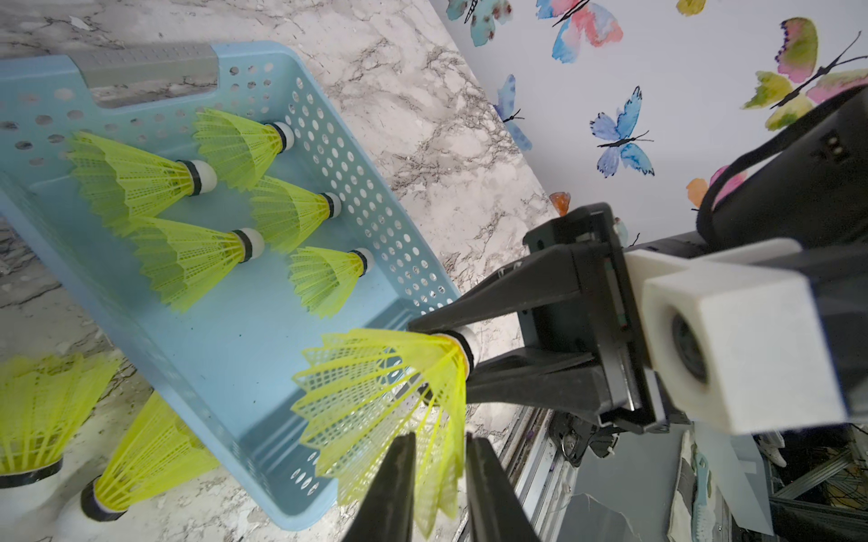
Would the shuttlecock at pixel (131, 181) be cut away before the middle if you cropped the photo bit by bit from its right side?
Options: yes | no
no

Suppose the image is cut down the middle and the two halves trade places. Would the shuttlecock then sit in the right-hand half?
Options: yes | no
yes

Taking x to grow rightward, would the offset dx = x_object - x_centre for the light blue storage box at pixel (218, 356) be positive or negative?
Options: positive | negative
negative

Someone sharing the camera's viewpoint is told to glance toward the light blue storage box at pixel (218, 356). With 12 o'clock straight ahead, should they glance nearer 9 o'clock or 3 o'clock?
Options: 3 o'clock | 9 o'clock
9 o'clock

